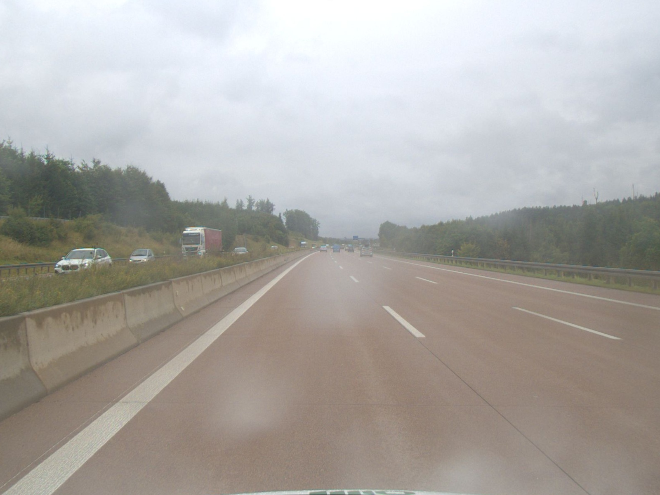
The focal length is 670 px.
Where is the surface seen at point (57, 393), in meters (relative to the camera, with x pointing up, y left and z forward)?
(-1.42, 2.78, 6.81)

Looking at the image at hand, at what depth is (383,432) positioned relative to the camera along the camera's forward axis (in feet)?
18.3

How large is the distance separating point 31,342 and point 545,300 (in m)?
16.1

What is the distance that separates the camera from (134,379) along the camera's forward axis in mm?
7587

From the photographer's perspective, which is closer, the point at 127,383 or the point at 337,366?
the point at 127,383

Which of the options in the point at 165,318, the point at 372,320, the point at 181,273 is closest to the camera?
the point at 165,318

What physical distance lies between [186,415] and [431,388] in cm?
275

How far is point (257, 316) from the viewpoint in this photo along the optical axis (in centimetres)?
1447

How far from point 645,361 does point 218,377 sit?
587 cm

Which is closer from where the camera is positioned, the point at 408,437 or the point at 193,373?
the point at 408,437

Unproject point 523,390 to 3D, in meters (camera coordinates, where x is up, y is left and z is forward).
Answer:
(-1.48, -2.11, 7.28)

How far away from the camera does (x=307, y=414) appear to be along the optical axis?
241 inches

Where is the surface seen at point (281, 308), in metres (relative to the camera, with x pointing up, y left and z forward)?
(-1.42, 1.18, 16.30)

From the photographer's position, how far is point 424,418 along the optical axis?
5.95m

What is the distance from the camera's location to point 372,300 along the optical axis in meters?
19.1

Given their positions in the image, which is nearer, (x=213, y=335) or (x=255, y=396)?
(x=255, y=396)

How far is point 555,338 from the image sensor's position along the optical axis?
11649mm

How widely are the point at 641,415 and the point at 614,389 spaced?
1.12 metres

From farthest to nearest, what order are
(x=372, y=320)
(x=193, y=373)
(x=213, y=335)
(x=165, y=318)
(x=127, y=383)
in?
(x=372, y=320)
(x=165, y=318)
(x=213, y=335)
(x=193, y=373)
(x=127, y=383)

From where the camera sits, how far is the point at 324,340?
10935 millimetres

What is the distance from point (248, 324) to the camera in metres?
12.9

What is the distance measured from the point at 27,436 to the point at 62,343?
7.51 feet

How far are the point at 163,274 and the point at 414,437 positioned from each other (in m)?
9.30
